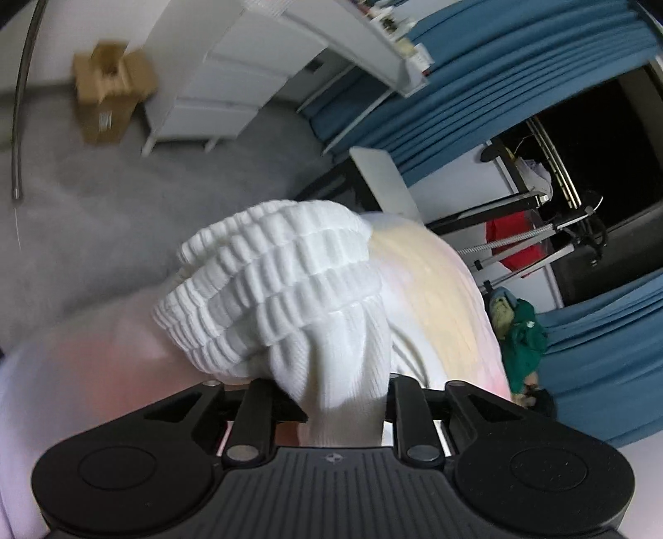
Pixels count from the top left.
### How far does the camera sit from the point at x=166, y=100? Report lengths in m. Tell me briefly.
About 0.85 m.

### How far is the green cloth near x=524, y=340 away from the point at x=590, y=263? Report lengths in m. Tell me briefly. It may not be in the frame, in which case answer "skip".
About 0.95 m apart.

### In the actual world, the cardboard box near x=110, y=88 is how far from the point at x=499, y=79? Report lengths in m. Answer in a sentence. It may not be in the frame, in which case answer "skip".
My estimate is 2.11 m.

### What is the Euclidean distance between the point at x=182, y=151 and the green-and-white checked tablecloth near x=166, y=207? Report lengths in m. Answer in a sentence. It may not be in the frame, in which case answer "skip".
skip

